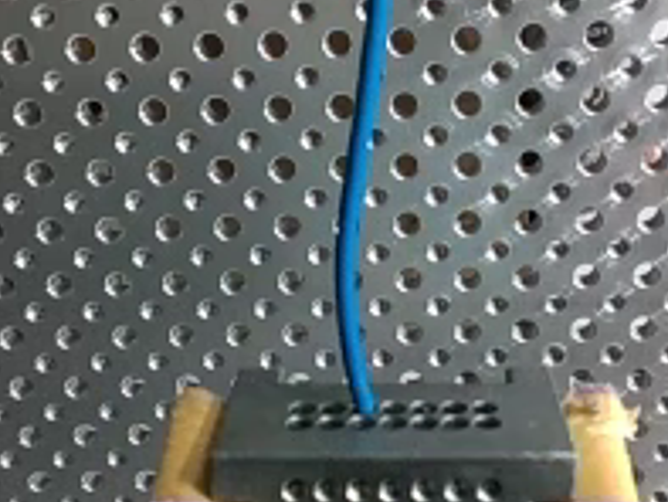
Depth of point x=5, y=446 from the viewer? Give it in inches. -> ~15.0 in
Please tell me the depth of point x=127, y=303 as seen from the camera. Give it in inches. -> ~14.0 in
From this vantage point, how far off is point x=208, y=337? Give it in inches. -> ~14.1 in
